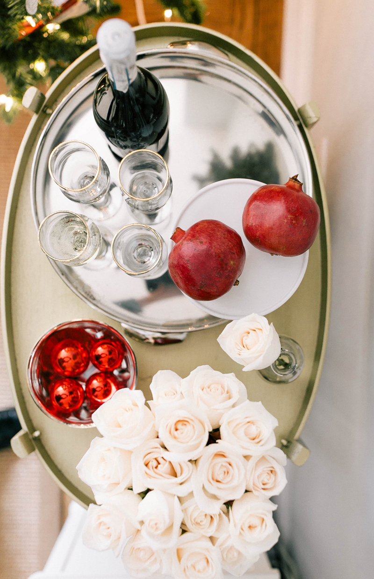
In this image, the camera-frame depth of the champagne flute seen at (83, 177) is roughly 56.4 centimeters.
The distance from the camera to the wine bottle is 46.7 centimeters.
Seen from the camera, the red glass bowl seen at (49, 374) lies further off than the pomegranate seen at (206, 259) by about 8.7 centimeters.
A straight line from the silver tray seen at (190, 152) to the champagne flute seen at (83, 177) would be 14.8 centimeters long.
